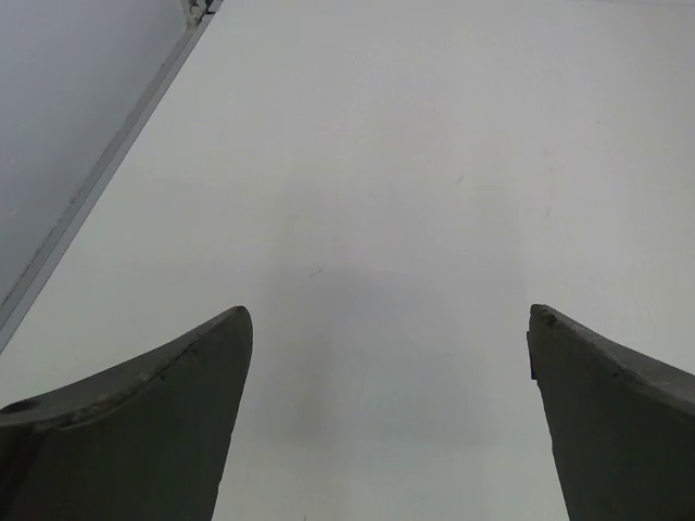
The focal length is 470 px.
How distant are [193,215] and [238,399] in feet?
0.687

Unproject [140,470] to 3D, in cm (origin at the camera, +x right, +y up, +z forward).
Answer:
(-3.7, -3.8, 8.9)

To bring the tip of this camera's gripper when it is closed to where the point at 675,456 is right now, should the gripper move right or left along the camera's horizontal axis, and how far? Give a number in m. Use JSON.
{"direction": "right", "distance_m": 0.037}

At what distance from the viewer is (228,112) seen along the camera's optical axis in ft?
1.272

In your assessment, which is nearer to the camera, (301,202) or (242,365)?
(242,365)

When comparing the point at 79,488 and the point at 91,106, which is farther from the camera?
the point at 91,106

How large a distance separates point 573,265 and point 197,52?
0.384 metres

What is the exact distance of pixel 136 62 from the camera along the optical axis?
44.2cm

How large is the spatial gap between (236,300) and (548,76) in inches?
12.36

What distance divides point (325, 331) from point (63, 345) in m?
0.146

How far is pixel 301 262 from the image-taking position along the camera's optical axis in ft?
0.953

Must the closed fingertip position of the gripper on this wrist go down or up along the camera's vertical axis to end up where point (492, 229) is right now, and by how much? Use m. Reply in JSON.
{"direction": "up", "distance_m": 0.038}

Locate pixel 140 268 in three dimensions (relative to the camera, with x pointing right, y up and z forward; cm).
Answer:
(-12.7, -0.5, 30.1)

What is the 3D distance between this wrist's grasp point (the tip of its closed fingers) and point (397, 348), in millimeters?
106

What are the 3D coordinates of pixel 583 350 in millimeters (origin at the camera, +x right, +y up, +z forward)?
(54, -20, 101)

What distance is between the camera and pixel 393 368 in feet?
0.800

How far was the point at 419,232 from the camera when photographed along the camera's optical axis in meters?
0.295

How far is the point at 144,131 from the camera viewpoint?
384 mm

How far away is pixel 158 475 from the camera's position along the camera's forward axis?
9.4 cm

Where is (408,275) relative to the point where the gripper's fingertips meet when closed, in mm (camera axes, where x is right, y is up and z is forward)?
(23, 9, 129)

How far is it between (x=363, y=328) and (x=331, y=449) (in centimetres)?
6.6

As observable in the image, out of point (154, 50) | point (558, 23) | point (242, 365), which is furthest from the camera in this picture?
point (154, 50)

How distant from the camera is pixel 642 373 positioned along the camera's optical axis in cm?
8.5

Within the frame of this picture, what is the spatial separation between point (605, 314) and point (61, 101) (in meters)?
0.407

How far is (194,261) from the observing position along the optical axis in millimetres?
300

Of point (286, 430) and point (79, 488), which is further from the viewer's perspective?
point (286, 430)

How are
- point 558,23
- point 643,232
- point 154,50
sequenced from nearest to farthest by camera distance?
point 643,232, point 558,23, point 154,50
